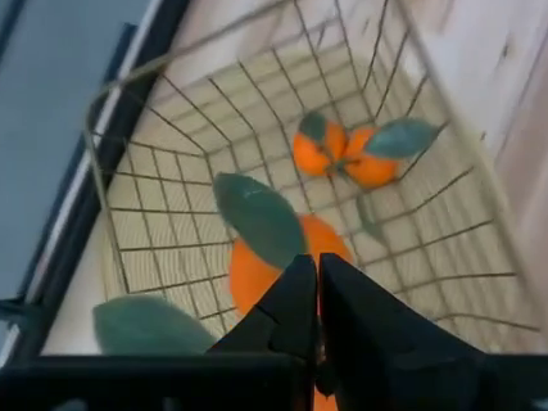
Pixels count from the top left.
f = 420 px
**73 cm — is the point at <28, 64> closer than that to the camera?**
no

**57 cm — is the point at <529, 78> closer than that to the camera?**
yes

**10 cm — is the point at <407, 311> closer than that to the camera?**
yes

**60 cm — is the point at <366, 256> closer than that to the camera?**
yes

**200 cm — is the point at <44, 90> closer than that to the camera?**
yes

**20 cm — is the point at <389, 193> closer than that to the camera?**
no

